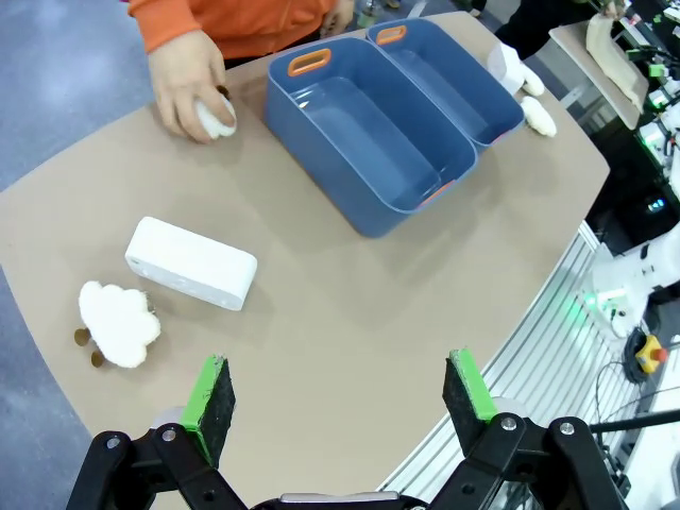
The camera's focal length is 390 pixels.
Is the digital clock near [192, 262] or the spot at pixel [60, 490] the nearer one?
the digital clock near [192, 262]

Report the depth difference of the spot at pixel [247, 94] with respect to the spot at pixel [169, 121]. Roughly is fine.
around 103 millimetres

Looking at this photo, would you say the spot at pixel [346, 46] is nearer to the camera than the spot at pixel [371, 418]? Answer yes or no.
no

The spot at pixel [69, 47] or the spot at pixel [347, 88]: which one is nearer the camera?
the spot at pixel [347, 88]

